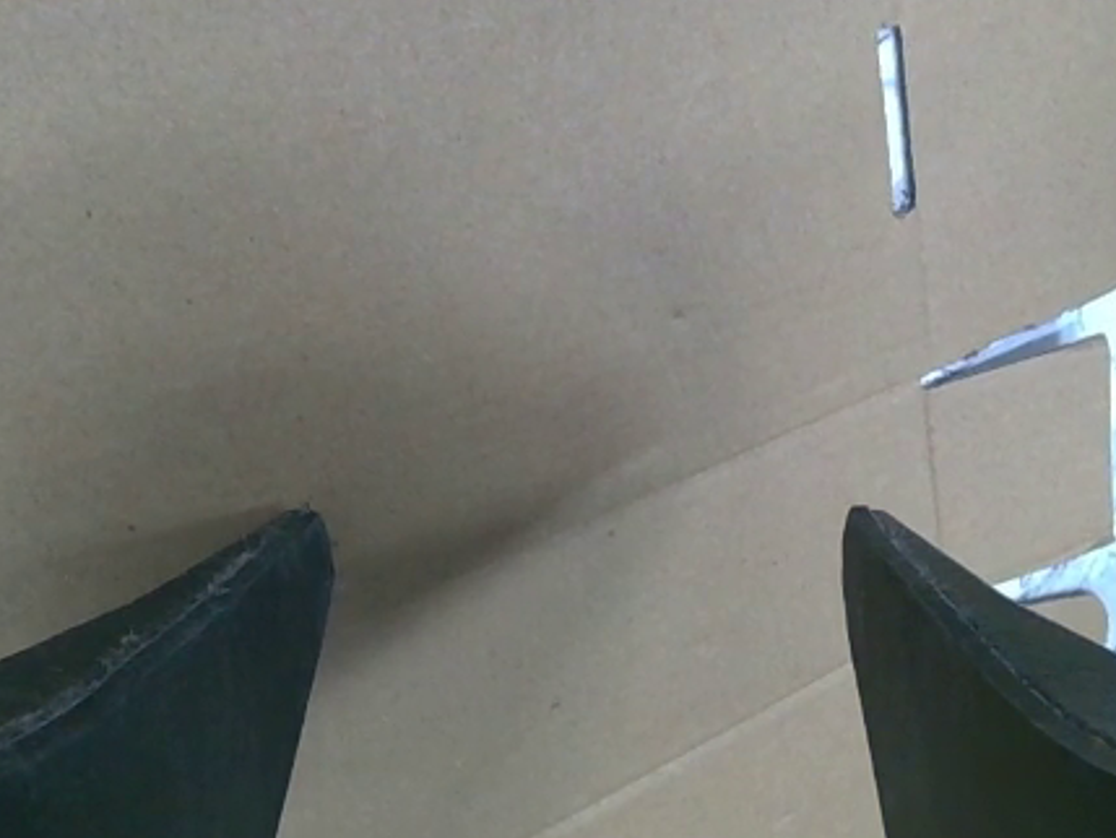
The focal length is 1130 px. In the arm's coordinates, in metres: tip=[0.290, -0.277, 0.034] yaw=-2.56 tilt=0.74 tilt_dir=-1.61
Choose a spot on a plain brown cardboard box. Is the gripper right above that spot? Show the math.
Plain brown cardboard box: pixel (206, 141)
Where the gripper would land: (519, 483)
Error right in the picture ≈ -0.039 m
Error up in the picture ≈ 0.051 m
Picture right, in the arm's axes = (cos(yaw), sin(yaw)) = (cos(-2.56), sin(-2.56)) = (-0.836, -0.549)
Picture up, in the arm's axes = (-sin(yaw), cos(yaw)) = (0.549, -0.836)
Move = error right * picture right + error up * picture up = -0.039 * (-0.836, -0.549) + 0.051 * (0.549, -0.836) = (0.061, -0.021) m
New position = tip + move = (0.290, -0.277) + (0.061, -0.021) = (0.351, -0.298) m
Distance to move = sqrt(0.061^2 + (-0.021)^2) = 0.065 m
Lined up (within 0.02 m)? 0.065 >= 0.02, so no
